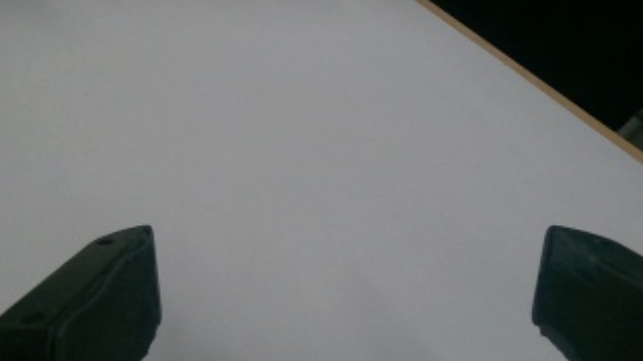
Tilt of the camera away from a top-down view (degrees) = 52
